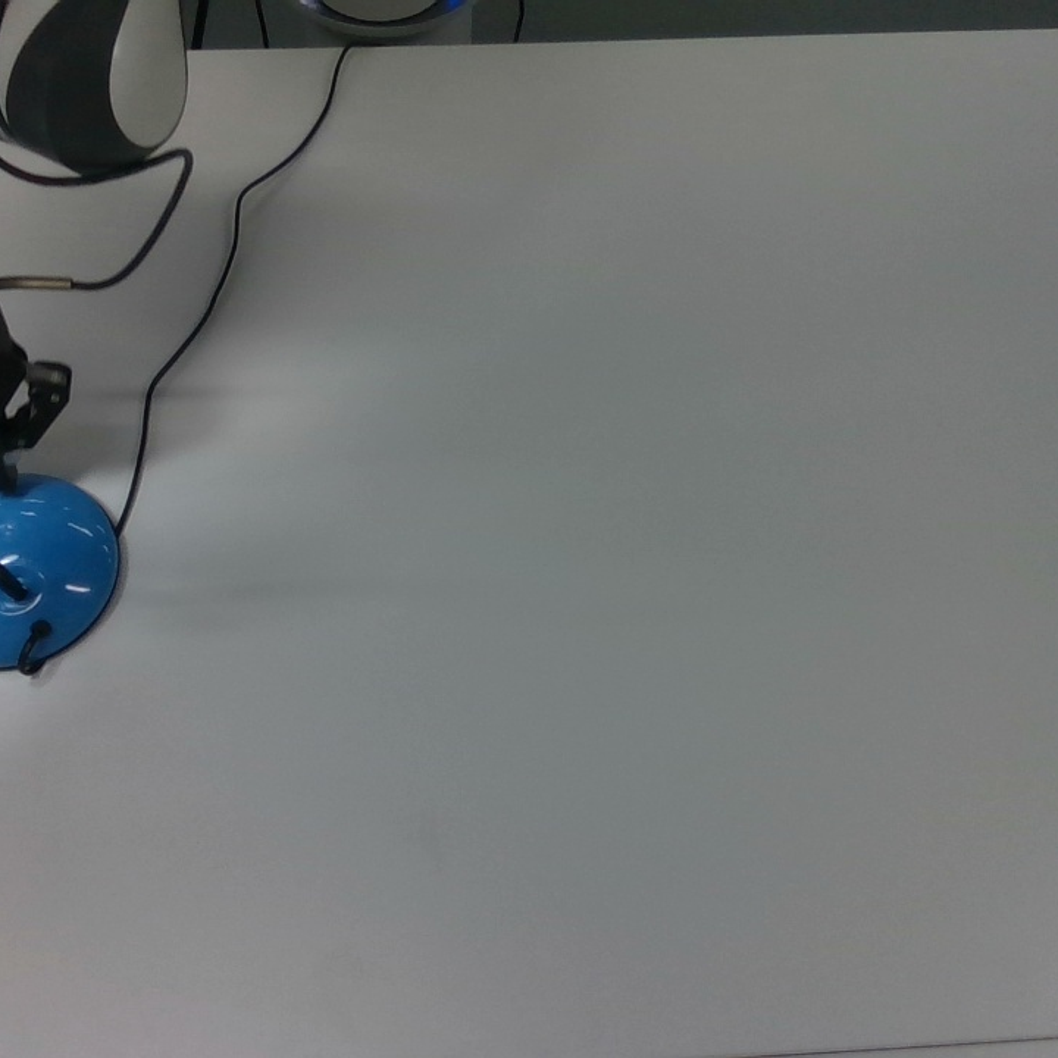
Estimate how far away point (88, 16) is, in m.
0.629
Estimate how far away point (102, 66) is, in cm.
63.4
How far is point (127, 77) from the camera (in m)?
0.642
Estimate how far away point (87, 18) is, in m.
0.629
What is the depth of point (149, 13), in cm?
64.7
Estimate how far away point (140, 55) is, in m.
0.645
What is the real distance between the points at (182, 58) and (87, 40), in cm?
5.8
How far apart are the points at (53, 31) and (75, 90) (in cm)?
2.8
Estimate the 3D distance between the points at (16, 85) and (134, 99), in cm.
5.7
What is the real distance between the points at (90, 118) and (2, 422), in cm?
26.2
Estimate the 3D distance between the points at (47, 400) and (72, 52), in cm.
24.0
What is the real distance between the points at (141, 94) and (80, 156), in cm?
4.7
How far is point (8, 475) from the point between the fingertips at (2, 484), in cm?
1.9
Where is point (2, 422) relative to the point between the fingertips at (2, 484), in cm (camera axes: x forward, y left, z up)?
-3.4, -1.3, 3.8
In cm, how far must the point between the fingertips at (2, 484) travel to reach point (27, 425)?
7.5
